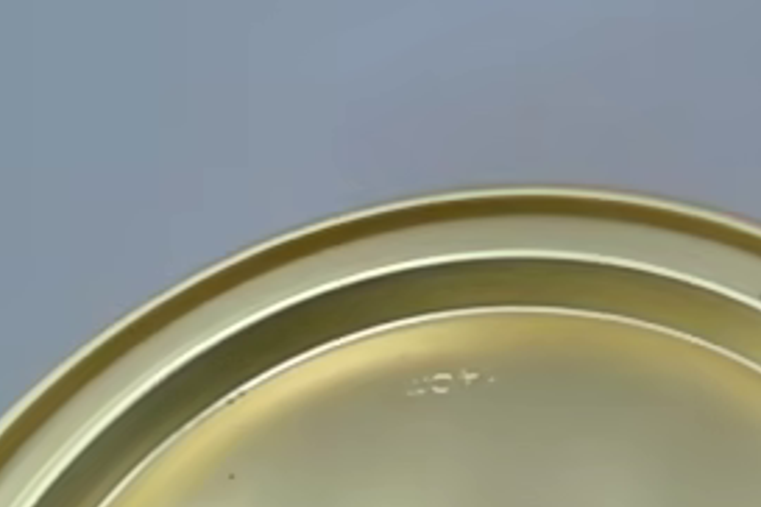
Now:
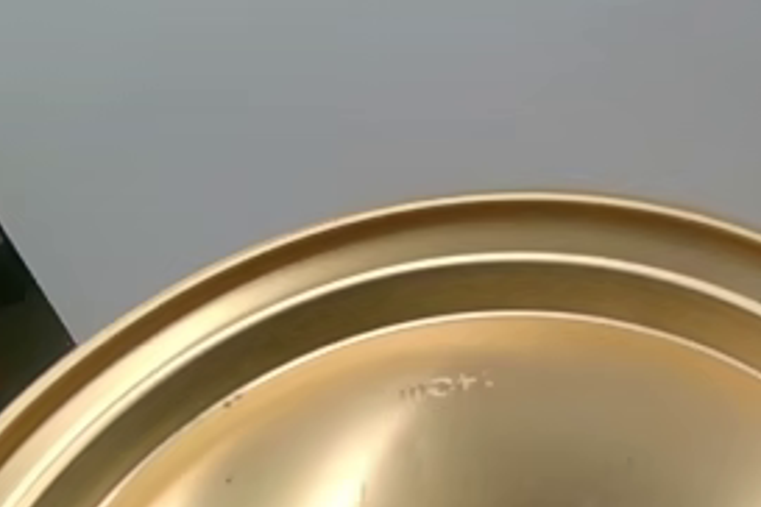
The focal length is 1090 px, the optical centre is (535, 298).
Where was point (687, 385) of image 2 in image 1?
moved
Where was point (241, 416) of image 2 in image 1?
moved
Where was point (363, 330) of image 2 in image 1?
moved
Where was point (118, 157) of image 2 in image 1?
out of view
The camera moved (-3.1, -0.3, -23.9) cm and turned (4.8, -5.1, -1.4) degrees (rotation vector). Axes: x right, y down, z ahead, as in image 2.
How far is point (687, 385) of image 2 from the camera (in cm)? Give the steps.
Match in image 1: it moved, so can't triangulate
Estimated depth ≈ 16.5 cm
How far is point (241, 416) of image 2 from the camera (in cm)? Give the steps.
Match in image 1: it moved, so can't triangulate
Estimated depth ≈ 17.4 cm
